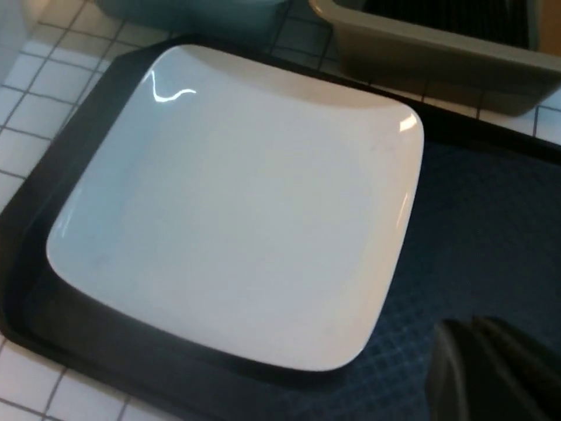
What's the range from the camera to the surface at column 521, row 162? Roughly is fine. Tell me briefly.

About 45 cm.

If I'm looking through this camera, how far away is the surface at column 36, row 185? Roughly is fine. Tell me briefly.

It's 39 cm away.

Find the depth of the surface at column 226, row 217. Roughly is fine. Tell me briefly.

Its depth is about 41 cm.

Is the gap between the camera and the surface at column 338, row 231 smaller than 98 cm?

Yes

